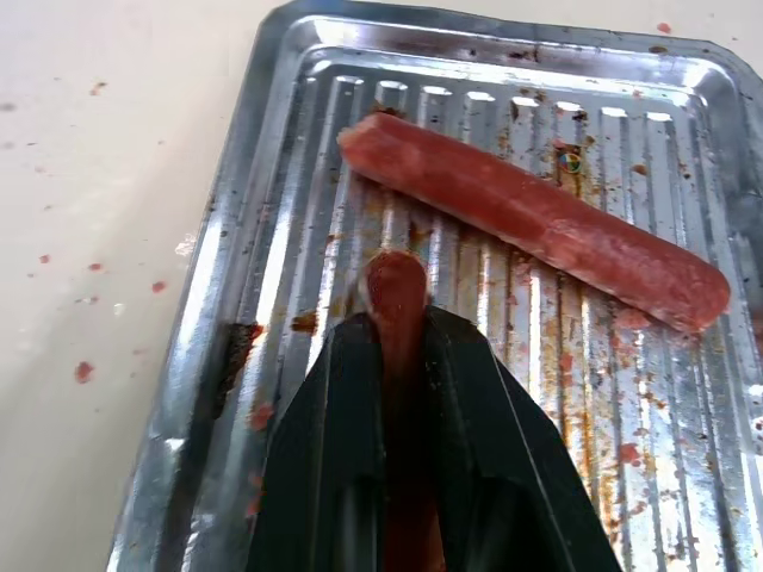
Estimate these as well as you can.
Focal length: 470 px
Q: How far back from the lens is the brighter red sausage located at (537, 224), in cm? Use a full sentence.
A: Looking through the camera, the brighter red sausage located at (537, 224) is about 11.5 cm away.
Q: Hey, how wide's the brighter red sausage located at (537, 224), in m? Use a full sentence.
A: For the brighter red sausage located at (537, 224), the width is 0.018 m.
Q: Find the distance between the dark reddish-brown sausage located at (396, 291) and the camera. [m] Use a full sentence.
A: Seen from the camera, the dark reddish-brown sausage located at (396, 291) lies at a depth of 0.097 m.
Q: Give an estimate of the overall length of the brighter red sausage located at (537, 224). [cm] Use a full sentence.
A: From one end to the other, the brighter red sausage located at (537, 224) is roughly 10.3 cm.
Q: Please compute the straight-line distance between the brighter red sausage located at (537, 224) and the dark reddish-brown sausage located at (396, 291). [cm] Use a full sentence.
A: The Euclidean distance from the brighter red sausage located at (537, 224) to the dark reddish-brown sausage located at (396, 291) measures 4.3 cm.
